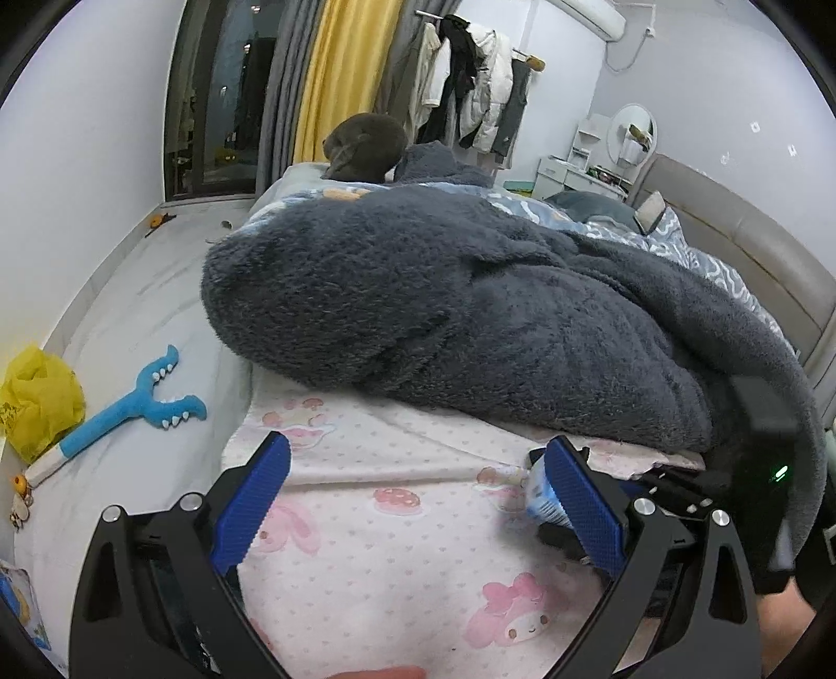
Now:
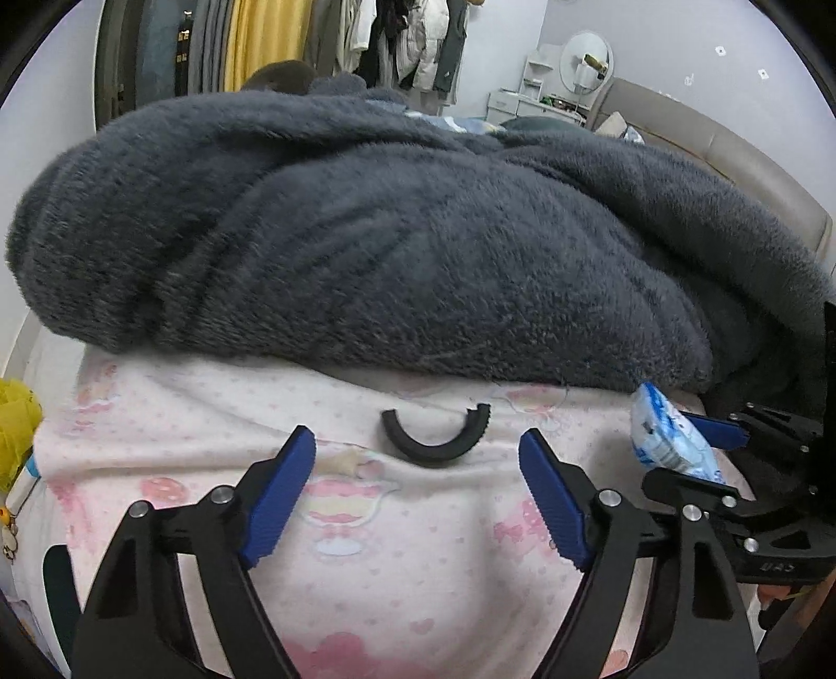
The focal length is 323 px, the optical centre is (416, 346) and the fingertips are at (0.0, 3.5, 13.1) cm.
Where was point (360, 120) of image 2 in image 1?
[518, 246]
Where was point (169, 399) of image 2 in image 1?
[399, 434]
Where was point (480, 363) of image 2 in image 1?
[581, 424]
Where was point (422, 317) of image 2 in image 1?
[561, 396]
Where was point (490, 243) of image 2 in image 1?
[596, 354]
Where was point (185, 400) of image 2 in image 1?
[411, 435]
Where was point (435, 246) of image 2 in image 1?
[568, 354]
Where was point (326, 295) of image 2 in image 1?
[512, 378]
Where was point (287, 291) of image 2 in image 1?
[490, 371]
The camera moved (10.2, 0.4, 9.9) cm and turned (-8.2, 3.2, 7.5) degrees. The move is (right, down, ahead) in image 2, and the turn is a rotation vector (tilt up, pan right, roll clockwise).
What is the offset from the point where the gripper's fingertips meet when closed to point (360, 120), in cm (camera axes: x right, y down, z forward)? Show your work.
In image 1: (518, 246)
Lens distortion: too large to triangulate
Depth: about 17.5 cm
Right of the camera: about -3.7 cm
Down from the camera: about -15.1 cm
Offset = (right, down, depth) - fingertips = (-3.7, -15.1, 17.5) - (0.0, 3.5, 13.1) = (-3.7, -18.6, 4.4) cm
Between the fingers? no
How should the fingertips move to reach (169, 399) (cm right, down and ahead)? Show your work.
In image 1: (399, 434)
Lens distortion: too large to triangulate
Depth: about 12.3 cm
Right of the camera: about -12.2 cm
Down from the camera: about 2.6 cm
Offset = (right, down, depth) - fingertips = (-12.2, 2.6, 12.3) - (0.0, 3.5, 13.1) = (-12.2, -0.9, -0.8) cm
Between the fingers? no
